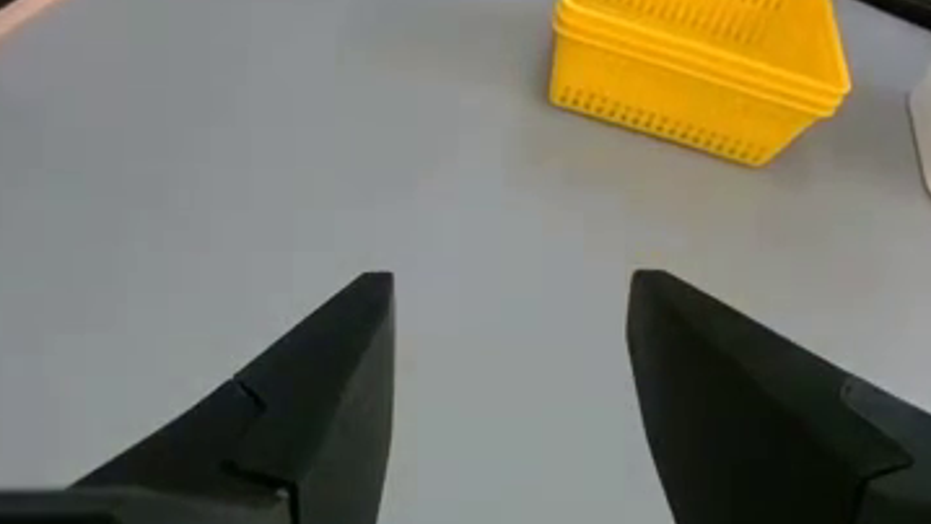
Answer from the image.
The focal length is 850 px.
(1) Looking down the gripper's axis, how far ahead of the tips is the yellow basket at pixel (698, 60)?
Solution: 314 millimetres
(2) Which way is the yellow basket from the gripper, left or right?
Solution: Right
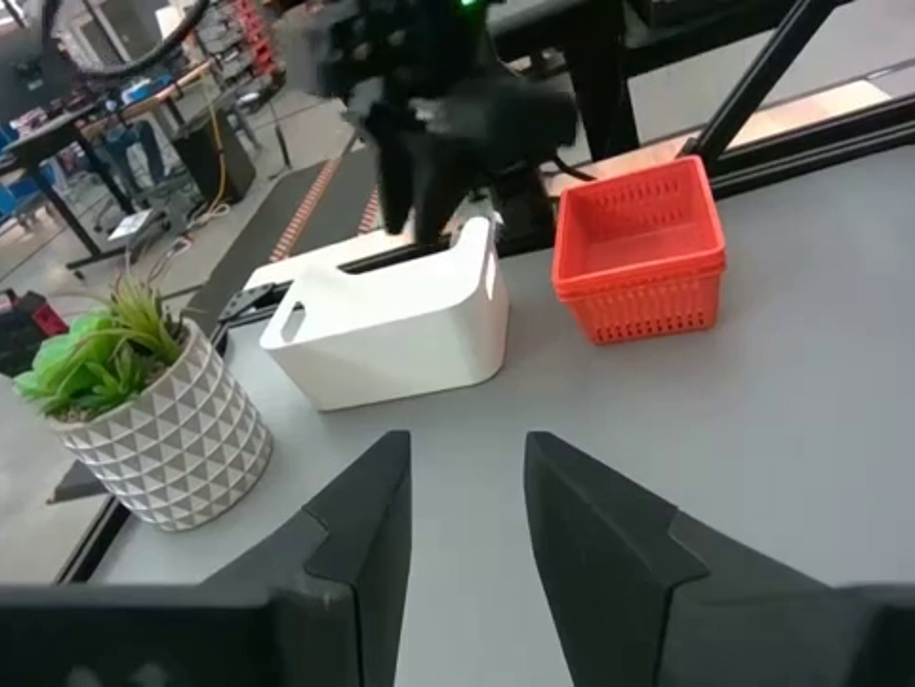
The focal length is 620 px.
(3) Looking down the gripper's axis, how far ahead of the tips is the white basket at pixel (393, 334)?
Solution: 381 millimetres
(4) Which way is the white basket at pixel (393, 334) from the gripper, left or right?
Solution: Left
